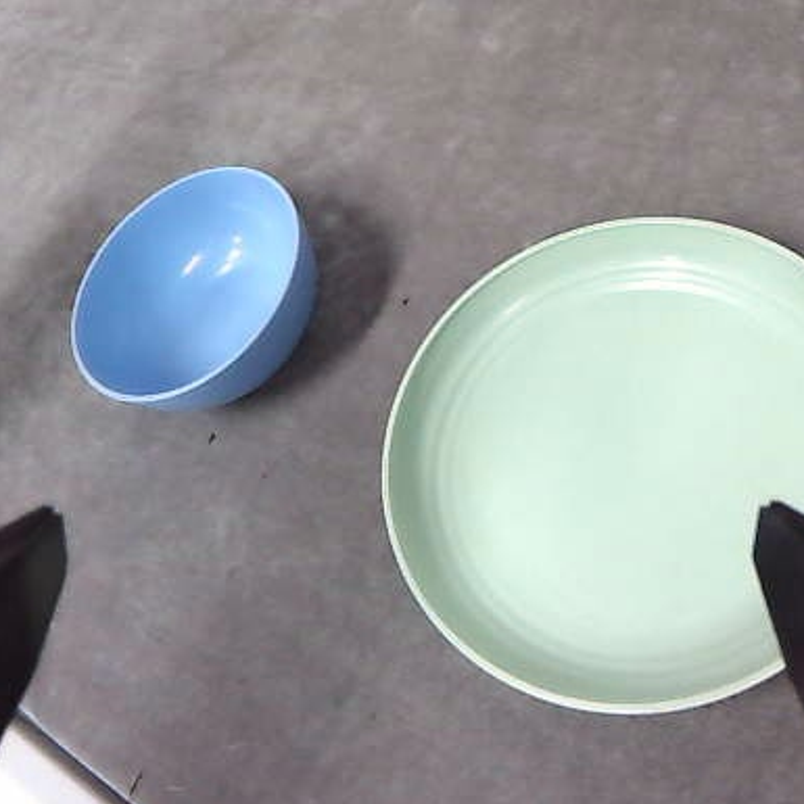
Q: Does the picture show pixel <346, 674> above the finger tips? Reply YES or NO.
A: NO.
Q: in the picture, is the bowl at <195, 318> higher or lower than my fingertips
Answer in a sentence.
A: In the picture, the bowl at <195, 318> appears higher than the fingertips.
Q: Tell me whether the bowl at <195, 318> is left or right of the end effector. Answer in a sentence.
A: From the hand's current position, the bowl at <195, 318> is to the left.
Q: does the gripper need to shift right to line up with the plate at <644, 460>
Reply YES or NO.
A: YES
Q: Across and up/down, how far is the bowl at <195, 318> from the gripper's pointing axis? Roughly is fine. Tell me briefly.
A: You'd move 0.12 m to the left and 0.12 m down.
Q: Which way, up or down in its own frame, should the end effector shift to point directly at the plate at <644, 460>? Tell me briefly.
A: The gripper should go down.
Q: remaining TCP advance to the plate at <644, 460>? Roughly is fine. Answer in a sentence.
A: The approach depth from the fingertips to the plate at <644, 460> is about 0.22 m.
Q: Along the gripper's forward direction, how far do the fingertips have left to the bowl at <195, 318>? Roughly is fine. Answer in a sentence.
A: Counting only the direction the gripper points, the bowl at <195, 318> is ahead of the jaw tips by 0.37 m.
